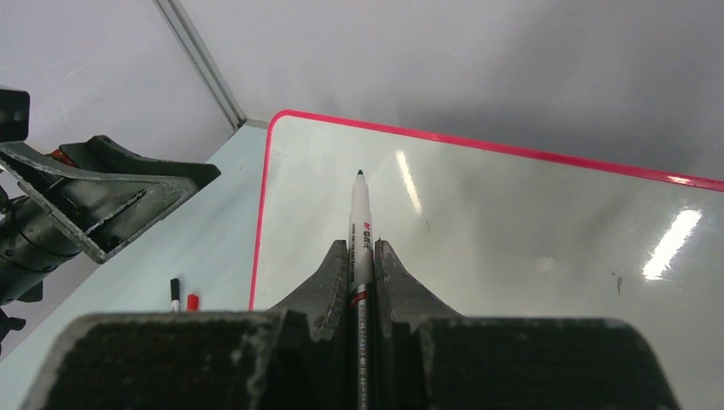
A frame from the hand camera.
Which one is farther, camera-wise: the spot at (55, 138) or the spot at (188, 84)? Answer in a sentence.

The spot at (188, 84) lies farther out.

Where along the depth axis is the spot at (341, 302), counting from the camera in millimeters? Tell me briefly.

87mm or so.

Based on this photo, what's the distance between the spot at (55, 138) and the spot at (672, 32) in millimeters? Tell me briefly.

Around 818mm.

Which is the more faraway one, the spot at (398, 38) or the spot at (672, 32)? Answer in a sentence.

The spot at (398, 38) is the farther one.

The spot at (266, 284) — depth in millimeters? Tell me briefly.

Estimated at 386mm.

